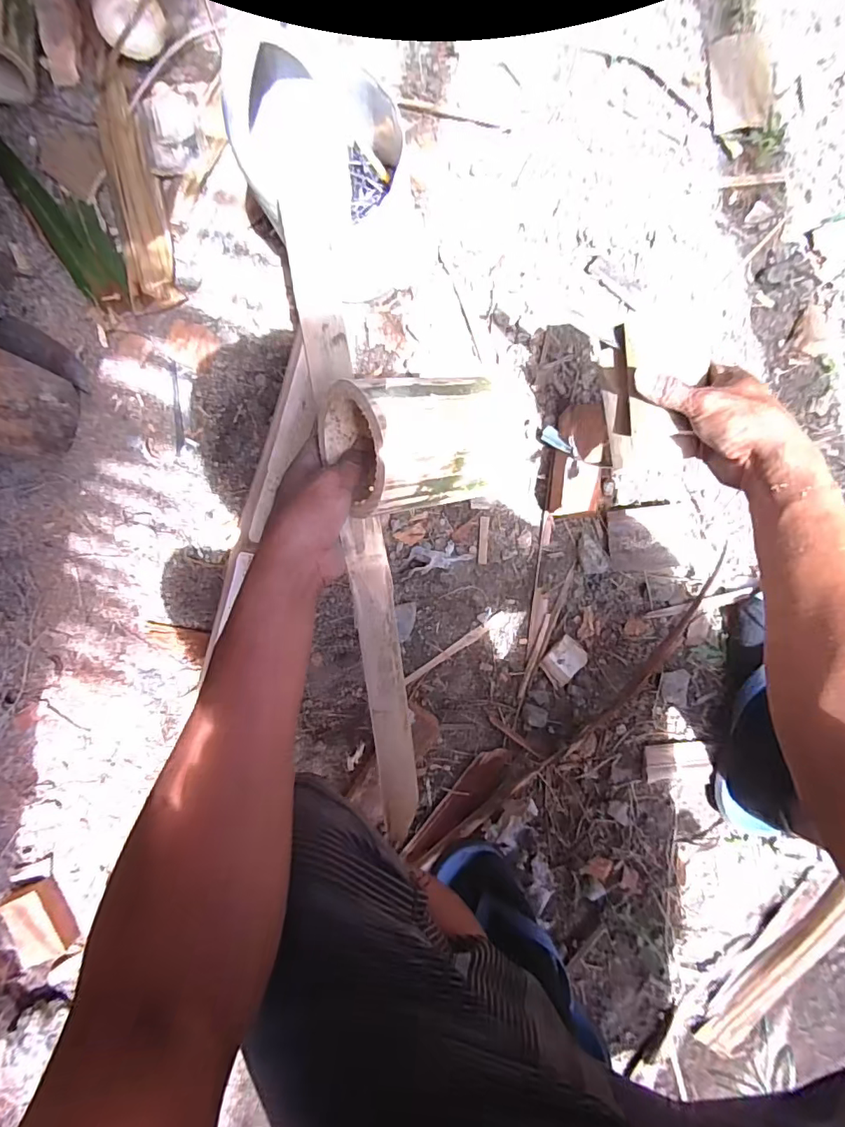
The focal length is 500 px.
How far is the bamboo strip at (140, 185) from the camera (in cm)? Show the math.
Opposite edges: (107, 65), (163, 309)
Actual span ≈ 32.3 cm
Span in pixels = √((163 − 107)² + (309 − 65)²) = 250 px
Depth = focal length × actual span / span in pixels = 500 × 32.3 / 250 = 64.6 cm
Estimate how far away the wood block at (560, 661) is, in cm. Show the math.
Opposite edges: (580, 644), (547, 677)
Actual span ≈ 5.4 cm
Span in pixels = √((580 − 547)² + (677 − 644)²) = 47 px
Depth = focal length × actual span / span in pixels = 500 × 5.4 / 47 = 57.4 cm
